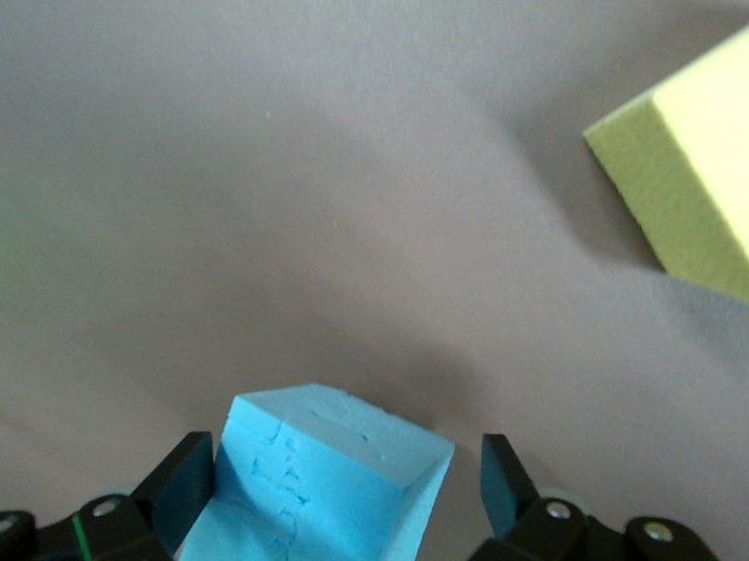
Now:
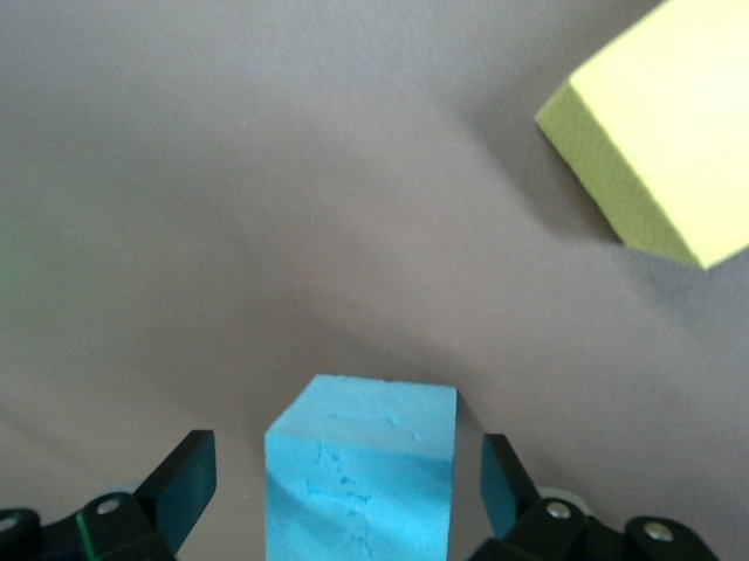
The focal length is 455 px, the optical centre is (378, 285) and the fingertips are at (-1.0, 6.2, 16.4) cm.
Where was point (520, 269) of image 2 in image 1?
[553, 291]
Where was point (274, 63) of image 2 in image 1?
[306, 54]
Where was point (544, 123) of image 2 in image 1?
[596, 140]
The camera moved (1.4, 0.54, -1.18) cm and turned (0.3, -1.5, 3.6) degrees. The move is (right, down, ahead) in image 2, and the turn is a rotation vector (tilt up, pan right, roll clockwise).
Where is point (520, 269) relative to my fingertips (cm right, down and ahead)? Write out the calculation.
Match in image 1: (553, 291)
Lens distortion: small
With the camera's turn undone = (553, 291) rotated by (-0.3, 1.5, -3.6) degrees = (567, 282)
Disparity in x = 567 - 520 = 47 px
Pixels from centre = 567 - 378 = 189 px
Depth = (focal length * move right - pixels from centre * move ahead) / disparity = (455 * 1.4 - 189 * (-1.18)) / 47 = (637 - (-223.02)) / 47 = 860.02 / 47 = 18.3 cm
Right of the camera = (x - centre x) * depth / focal length = (520 - 378) * 18.3 / 455 = 5.7 cm
Down from the camera = (y - centre y) * depth / focal length = (269 - 285) * 18.3 / 455 = -0.6 cm
Offset = (right, down, depth) - fingertips = (5.7, -0.6, 18.3) - (-1.0, 6.2, 16.4) = (6.7, -6.8, 1.9) cm
Between the fingers? no
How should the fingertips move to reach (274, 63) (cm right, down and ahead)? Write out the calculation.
Match in image 1: (306, 54)
Lens distortion: small
With the camera's turn undone = (306, 54) rotated by (-0.3, 1.5, -3.6) degrees = (304, 63)
Disparity in x = 304 - 274 = 30 px
Pixels from centre = 304 - 378 = -74 px
Depth = (focal length * move right - pixels from centre * move ahead) / disparity = (455 * 1.4 - (-74) * (-1.18)) / 30 = (637 - 87.32) / 30 = 549.68 / 30 = 18.3 cm
Right of the camera = (x - centre x) * depth / focal length = (274 - 378) * 18.3 / 455 = -4.2 cm
Down from the camera = (y - centre y) * depth / focal length = (63 - 285) * 18.3 / 455 = -8.9 cm
Offset = (right, down, depth) - fingertips = (-4.2, -8.9, 18.3) - (-1.0, 6.2, 16.4) = (-3.2, -15.1, 1.9) cm
Between the fingers? no
